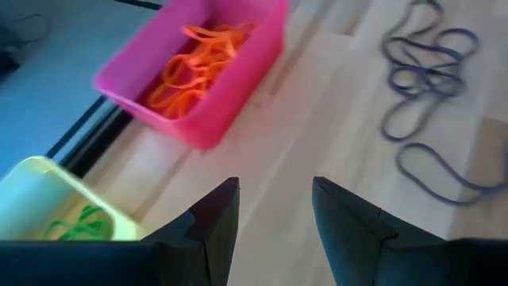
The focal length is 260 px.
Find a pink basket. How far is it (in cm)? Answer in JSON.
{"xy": [128, 79], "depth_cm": 27.4}
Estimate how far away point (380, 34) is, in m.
0.29
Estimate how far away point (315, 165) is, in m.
0.23
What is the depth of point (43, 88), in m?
1.82
